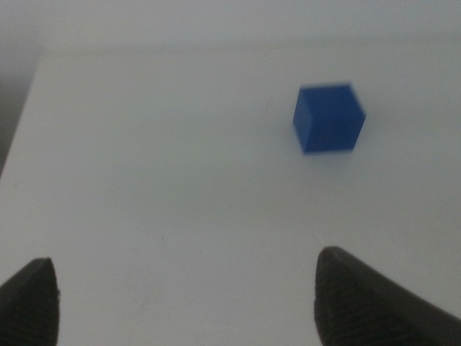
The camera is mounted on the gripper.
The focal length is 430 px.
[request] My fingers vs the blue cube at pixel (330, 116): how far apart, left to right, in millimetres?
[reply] 142mm to the right
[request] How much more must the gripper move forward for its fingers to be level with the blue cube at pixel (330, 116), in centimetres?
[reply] 30cm
